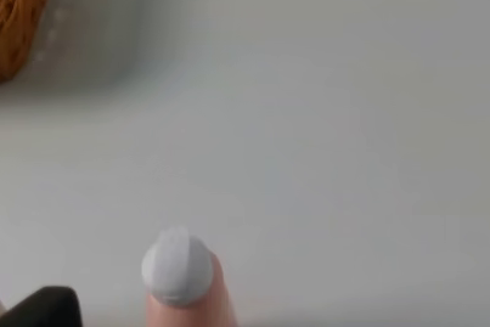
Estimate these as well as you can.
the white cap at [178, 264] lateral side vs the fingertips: Left.
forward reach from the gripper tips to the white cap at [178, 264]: 15.8 centimetres.
